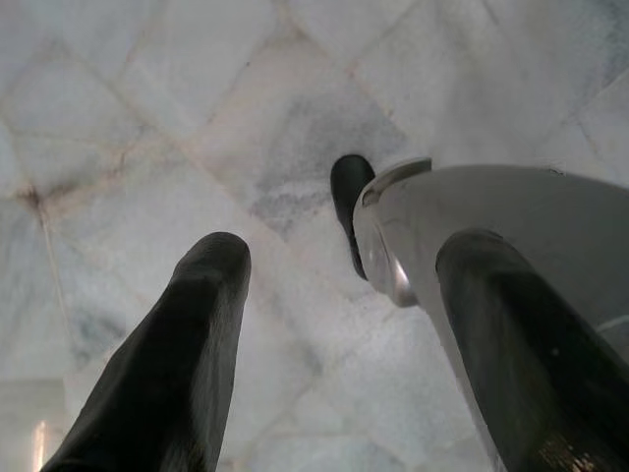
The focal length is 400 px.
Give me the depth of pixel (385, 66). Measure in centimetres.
55 centimetres
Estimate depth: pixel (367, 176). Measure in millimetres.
557 millimetres
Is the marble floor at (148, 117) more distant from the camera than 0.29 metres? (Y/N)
Y
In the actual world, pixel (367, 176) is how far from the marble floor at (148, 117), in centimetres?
33 centimetres
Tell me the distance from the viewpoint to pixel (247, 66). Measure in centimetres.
55 centimetres
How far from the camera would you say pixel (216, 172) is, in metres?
0.58 metres
